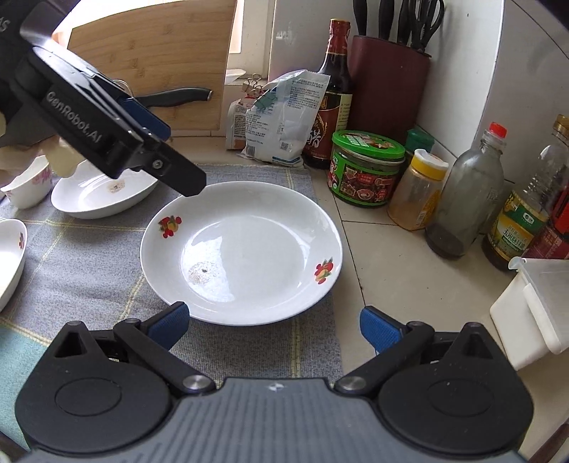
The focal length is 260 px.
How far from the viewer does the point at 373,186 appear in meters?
0.32

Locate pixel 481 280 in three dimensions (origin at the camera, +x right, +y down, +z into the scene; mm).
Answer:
(261, 46, 258)

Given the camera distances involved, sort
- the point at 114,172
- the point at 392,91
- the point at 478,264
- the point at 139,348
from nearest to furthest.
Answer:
the point at 139,348, the point at 114,172, the point at 478,264, the point at 392,91

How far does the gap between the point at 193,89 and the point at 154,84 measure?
0.08m

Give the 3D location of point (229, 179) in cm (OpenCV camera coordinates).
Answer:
(-6.4, -9.0, 36.1)

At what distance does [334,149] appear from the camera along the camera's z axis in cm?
33.1

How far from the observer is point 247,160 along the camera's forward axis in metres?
0.42

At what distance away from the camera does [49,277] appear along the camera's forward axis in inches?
8.09

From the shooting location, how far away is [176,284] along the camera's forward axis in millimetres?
210

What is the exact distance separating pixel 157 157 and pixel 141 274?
0.489 ft

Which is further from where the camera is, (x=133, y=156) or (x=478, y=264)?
(x=478, y=264)

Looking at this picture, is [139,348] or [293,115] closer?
[139,348]

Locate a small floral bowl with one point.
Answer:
[27, 185]

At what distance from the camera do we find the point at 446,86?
0.27 meters

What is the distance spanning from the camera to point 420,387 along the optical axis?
0.157 ft

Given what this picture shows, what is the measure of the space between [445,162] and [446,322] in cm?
21.0

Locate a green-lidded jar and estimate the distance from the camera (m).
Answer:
(366, 167), 0.300 m

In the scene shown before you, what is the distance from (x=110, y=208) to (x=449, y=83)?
18.33 inches

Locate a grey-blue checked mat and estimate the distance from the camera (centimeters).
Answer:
(82, 263), 22.7 centimeters

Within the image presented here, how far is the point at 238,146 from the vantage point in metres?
0.43

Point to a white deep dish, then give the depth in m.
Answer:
(100,193), 0.312 m
